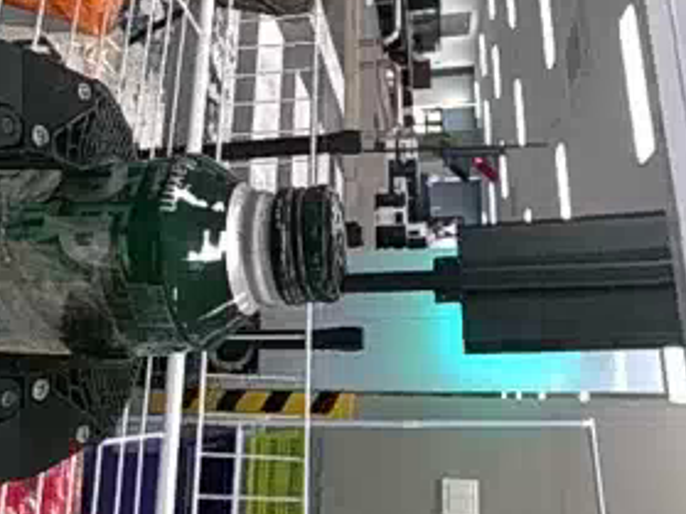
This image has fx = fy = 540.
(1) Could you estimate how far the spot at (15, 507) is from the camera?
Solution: 48 centimetres
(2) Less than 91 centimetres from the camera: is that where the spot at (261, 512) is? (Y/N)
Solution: N
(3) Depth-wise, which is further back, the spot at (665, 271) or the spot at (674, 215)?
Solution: The spot at (665, 271)
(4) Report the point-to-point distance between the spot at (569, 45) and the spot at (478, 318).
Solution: 497 centimetres
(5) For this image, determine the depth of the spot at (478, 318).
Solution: 132 centimetres
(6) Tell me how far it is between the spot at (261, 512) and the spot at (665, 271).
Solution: 132 centimetres
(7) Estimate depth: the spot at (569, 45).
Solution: 534 centimetres
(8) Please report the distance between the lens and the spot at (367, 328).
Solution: 207 centimetres
